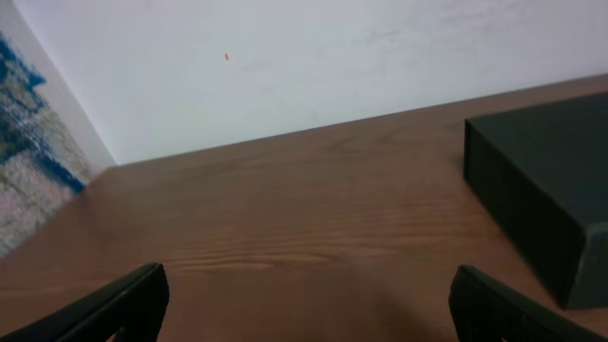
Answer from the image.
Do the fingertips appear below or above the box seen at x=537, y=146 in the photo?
Below
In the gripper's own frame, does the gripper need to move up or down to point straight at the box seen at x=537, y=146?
down
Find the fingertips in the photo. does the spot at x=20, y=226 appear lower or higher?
Higher
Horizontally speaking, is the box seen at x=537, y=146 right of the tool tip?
Yes
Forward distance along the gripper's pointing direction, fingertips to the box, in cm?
17.8
